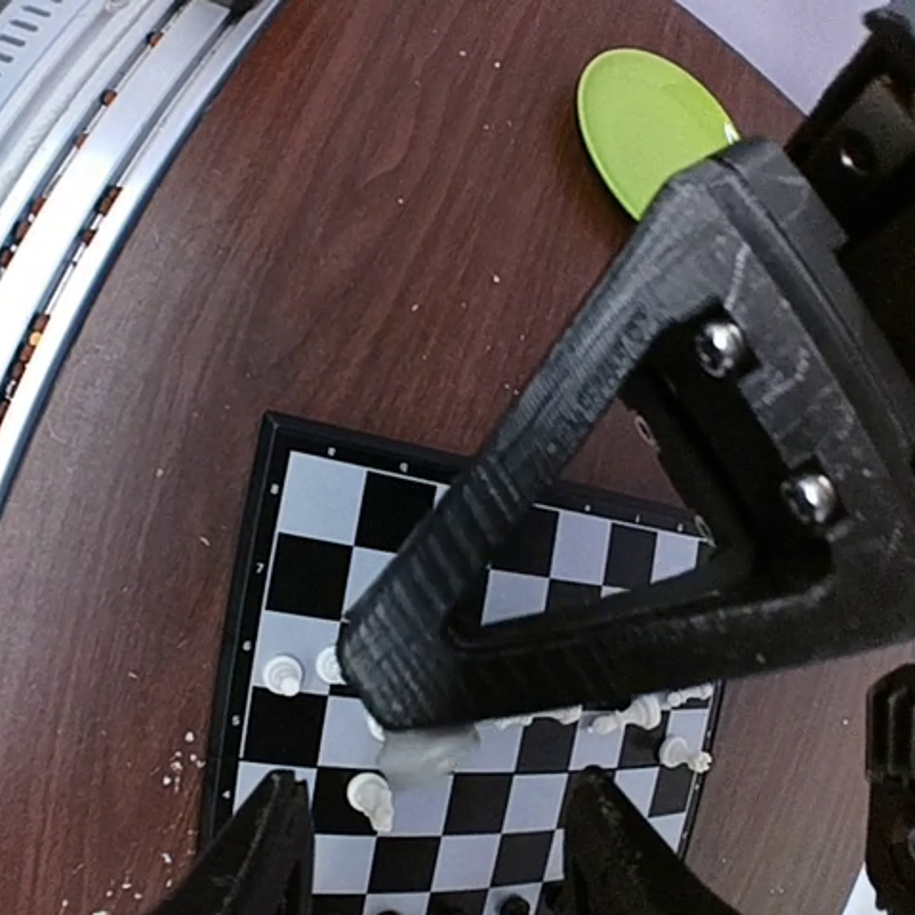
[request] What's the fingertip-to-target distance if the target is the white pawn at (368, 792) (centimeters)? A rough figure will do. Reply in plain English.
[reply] Distance is 18 centimetres.
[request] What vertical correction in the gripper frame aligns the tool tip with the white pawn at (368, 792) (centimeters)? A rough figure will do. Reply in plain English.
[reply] The up/down offset of the white pawn at (368, 792) from the tool axis, in the gripper's own frame, is 15 centimetres down.
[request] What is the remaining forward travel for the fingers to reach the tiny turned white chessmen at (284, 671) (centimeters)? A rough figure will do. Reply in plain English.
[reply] Looks like 13 centimetres.
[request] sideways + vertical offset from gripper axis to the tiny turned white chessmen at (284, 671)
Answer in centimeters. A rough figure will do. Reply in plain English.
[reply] It's 6 centimetres to the left and 9 centimetres down.
